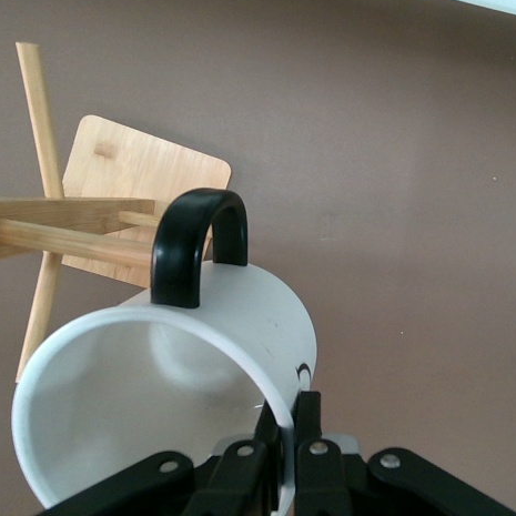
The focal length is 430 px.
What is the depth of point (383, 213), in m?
0.515
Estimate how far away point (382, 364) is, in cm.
53.9
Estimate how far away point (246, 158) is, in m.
0.482
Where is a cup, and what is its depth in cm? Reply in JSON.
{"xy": [145, 376], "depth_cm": 19.4}
